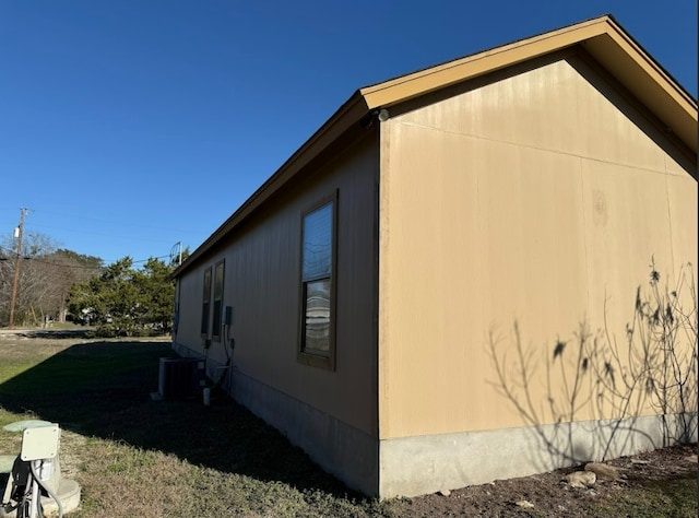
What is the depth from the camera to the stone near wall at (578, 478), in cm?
393.6
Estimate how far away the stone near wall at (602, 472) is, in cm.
413.7
